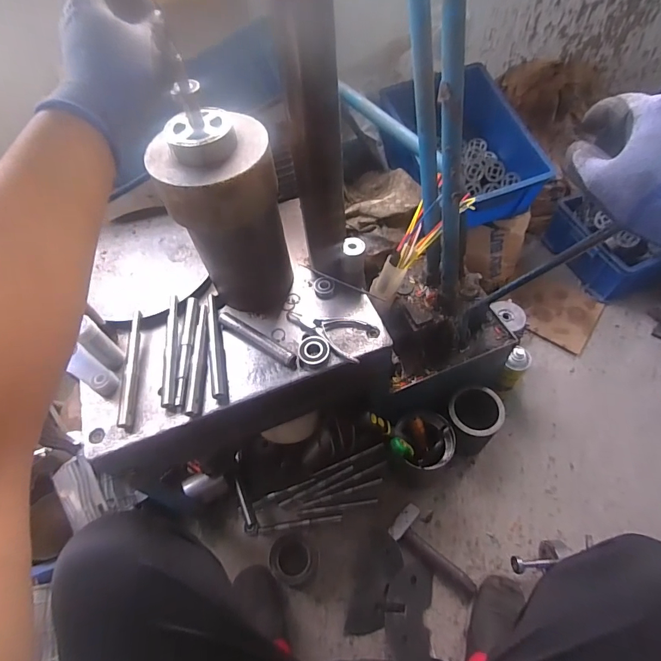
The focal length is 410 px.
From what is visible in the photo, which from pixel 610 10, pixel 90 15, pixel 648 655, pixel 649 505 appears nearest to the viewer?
pixel 90 15

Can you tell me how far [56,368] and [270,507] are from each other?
727 mm

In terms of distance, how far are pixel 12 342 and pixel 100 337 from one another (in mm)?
365

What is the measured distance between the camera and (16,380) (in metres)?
0.24

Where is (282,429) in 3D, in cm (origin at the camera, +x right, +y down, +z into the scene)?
(-10.4, 21.4, 88.8)

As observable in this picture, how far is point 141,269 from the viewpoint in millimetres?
709

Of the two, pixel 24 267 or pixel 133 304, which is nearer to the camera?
pixel 24 267

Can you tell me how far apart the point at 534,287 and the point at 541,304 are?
8.9cm

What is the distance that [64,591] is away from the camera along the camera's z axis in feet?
1.47

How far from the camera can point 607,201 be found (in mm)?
306

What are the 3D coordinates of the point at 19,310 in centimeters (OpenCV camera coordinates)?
(-18.4, -1.2, 24.3)

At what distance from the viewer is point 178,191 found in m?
0.46

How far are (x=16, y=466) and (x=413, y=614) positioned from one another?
777 mm

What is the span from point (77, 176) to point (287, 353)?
1.178 ft

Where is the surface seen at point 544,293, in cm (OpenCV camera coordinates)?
(62.6, -10.7, 119.6)

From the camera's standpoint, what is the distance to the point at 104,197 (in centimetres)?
32.0

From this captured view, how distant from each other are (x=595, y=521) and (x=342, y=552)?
1.748 ft

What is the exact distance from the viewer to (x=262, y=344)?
61.2 cm

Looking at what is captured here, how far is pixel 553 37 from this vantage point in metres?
1.23

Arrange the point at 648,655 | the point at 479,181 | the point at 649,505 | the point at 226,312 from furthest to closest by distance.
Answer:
the point at 479,181, the point at 649,505, the point at 226,312, the point at 648,655

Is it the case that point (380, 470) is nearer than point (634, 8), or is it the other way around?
point (380, 470)

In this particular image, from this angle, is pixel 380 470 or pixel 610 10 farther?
pixel 610 10

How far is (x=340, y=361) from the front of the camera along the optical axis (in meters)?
0.60
